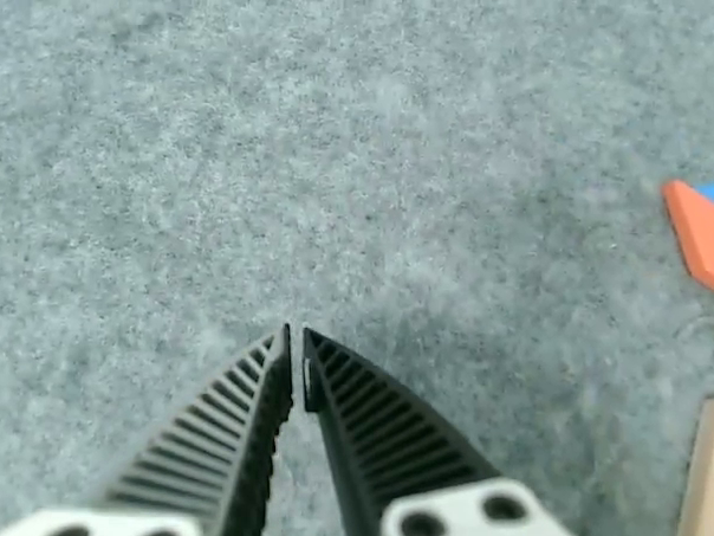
- How much distance separates the camera from point (644, 244)? Round it. Reply in plain English.
- From the viewpoint of this photo, point (644, 244) is 20 centimeters away.
- Find the depth of point (162, 342). Round it. Reply in plain English.
- Measured from the camera, point (162, 342) is 18 centimeters away.
- Checking: how far is point (647, 415) from my camera right now? Round it. Reply in plain English.
- Seen from the camera, point (647, 415) lies at a depth of 18 centimeters.
- What's the as-the-crow-flies distance from point (689, 251) to point (647, 415)? Round it. Reply in plain English.
- Point (647, 415) lies at a distance from point (689, 251) of about 6 centimeters.
- Range to point (669, 511)? Round it. Reply in plain English.
- The camera sees point (669, 511) at a depth of 18 centimeters.
- Estimate how far from the lens point (542, 289) is. Round it. Reply in plain English.
- Judging by eye, point (542, 289) is 19 centimeters from the camera.
- How far is point (689, 251) from me, looking through this camera? Round it. Reply in plain English.
- Relative to the camera, point (689, 251) sits at a depth of 19 centimeters.
